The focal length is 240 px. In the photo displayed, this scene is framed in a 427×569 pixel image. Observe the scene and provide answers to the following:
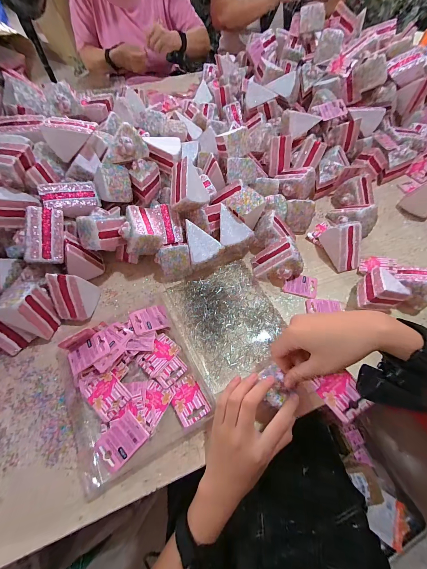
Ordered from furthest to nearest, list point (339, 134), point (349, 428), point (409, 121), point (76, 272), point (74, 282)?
point (349, 428) → point (409, 121) → point (339, 134) → point (76, 272) → point (74, 282)

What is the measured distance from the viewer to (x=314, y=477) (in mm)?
392

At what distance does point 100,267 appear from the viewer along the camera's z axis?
17.65 inches

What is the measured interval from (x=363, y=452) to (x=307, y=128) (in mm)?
1084

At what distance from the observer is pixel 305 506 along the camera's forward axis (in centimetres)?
37.3

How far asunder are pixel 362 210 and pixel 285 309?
249 mm

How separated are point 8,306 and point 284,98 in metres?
0.764

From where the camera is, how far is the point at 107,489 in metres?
0.296

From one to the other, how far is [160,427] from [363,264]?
45.4 cm

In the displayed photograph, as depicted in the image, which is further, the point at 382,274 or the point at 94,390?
the point at 382,274

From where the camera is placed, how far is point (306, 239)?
508 millimetres

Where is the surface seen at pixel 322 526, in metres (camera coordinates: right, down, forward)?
(0.164, 0.364, 0.359)

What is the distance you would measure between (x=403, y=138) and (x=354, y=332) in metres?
0.614

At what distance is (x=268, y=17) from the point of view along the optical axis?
92.2 cm

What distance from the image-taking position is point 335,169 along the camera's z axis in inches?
20.79

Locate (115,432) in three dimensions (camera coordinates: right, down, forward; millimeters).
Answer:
(-129, 194, 313)

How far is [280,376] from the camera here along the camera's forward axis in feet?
1.002

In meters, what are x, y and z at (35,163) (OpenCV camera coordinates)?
(-0.296, -0.201, 0.396)

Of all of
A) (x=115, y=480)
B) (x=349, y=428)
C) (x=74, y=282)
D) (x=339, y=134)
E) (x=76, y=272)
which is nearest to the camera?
(x=115, y=480)

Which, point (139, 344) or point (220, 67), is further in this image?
point (220, 67)

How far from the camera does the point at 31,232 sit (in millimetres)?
367

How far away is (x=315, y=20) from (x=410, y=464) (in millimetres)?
1467

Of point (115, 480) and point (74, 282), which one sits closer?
point (115, 480)
